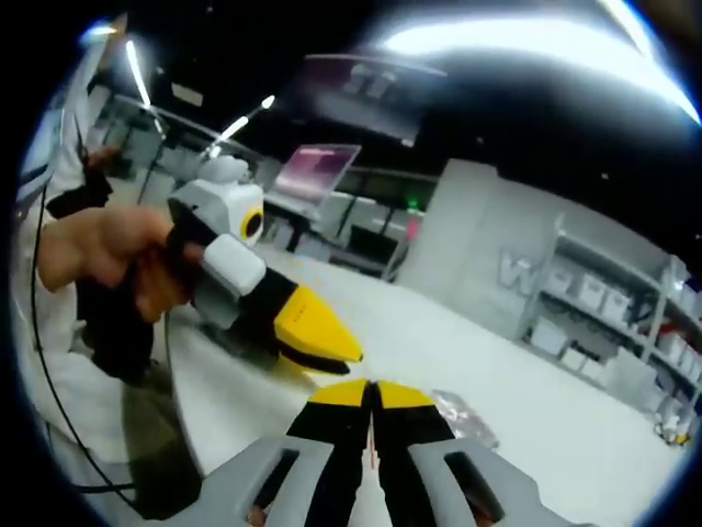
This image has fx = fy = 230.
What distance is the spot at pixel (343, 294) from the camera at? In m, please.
approx. 0.49 m
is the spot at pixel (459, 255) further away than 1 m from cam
yes
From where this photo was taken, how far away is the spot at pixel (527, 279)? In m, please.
approx. 2.33 m
